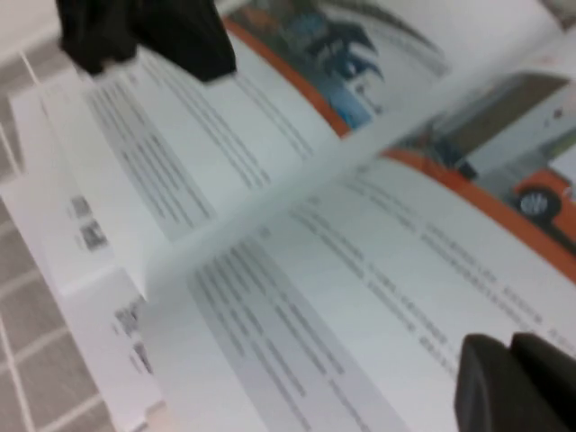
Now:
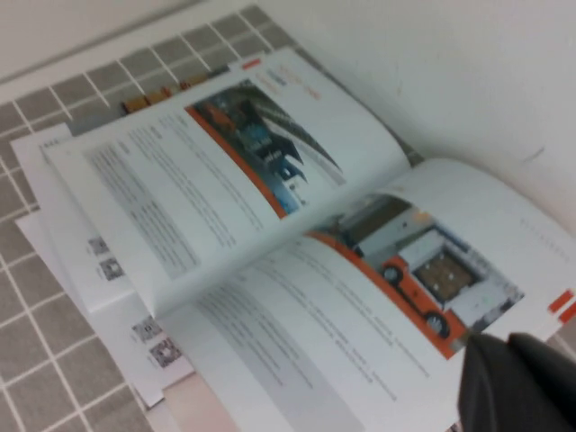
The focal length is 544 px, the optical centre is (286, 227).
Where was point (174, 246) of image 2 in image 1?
[176, 194]
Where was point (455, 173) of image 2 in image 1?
out of view
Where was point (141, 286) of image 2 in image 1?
[128, 256]
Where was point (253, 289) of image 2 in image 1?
[281, 250]
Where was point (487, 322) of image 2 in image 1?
out of view
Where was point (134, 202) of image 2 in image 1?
[130, 138]
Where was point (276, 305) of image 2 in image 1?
[312, 274]
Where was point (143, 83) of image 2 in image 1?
out of view
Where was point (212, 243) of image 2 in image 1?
[233, 186]
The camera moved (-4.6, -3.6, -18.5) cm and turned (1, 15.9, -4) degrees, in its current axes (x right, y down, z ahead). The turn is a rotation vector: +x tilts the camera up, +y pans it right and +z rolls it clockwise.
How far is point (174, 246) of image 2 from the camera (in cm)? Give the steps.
Same point in image 1: (176, 194)
Lens distortion: small
Corrected for the turn = (176, 194) rotated by (-1, -15.9, 4) degrees = (8, 187)
Disparity in x = 8 - 174 = -166 px
Pixels from centre = 8 - 286 = -278 px
Depth = (focal length * move right - pixels from centre * move ahead) / disparity = (544 * (-4.6) - (-278) * (-18.5)) / (-166) = (-2502.4 - 5143) / (-166) = -7645.4 / (-166) = 46.1 cm
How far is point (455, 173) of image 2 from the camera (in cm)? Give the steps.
Same point in image 1: out of view, so can't triangulate
Depth: about 48.4 cm
